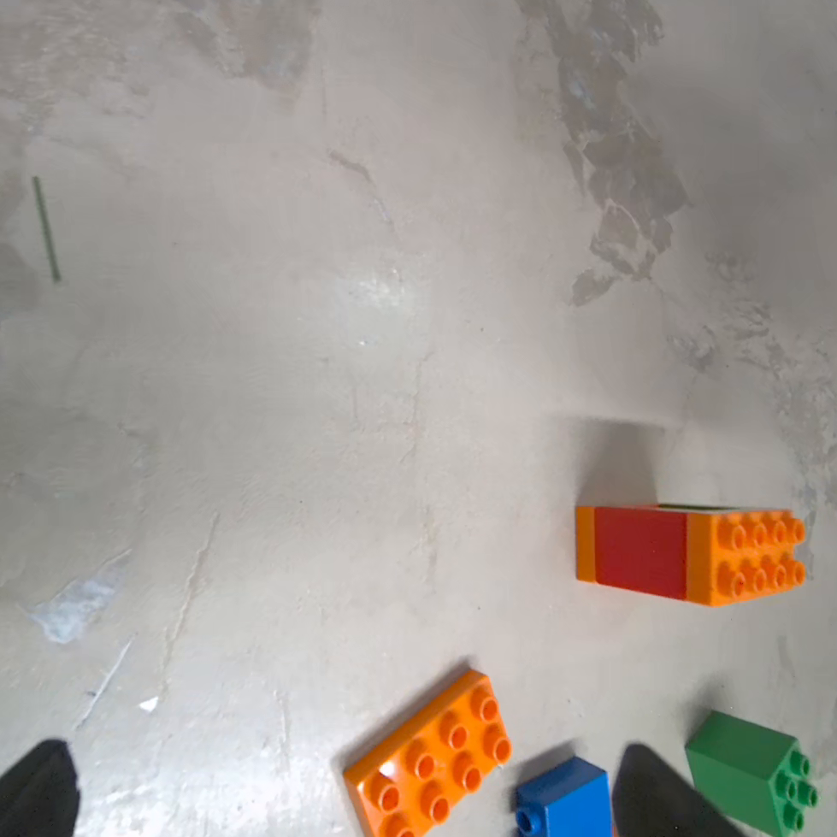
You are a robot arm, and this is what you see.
### How far forward until the jaws are level with the green brick at pixel (749, 765)? Reply in plain English.
4.5 inches along the approach axis.

### How far forward until the jaws are level with the orange lego brick at pixel (407, 782)? Reply in plain English.
2.4 inches along the approach axis.

### Which way must you shift to be aligned with the orange lego brick at pixel (407, 782): left or right? Reply in plain English.
Going by the photo, right.

### Is the green brick at pixel (749, 765) found on the right side of the jaws from the camera's view?
yes

### Should the arm shift up or down, in the image from its camera, to be aimed at the orange lego brick at pixel (407, 782)? Reply in plain English.
Down, in the camera frame.

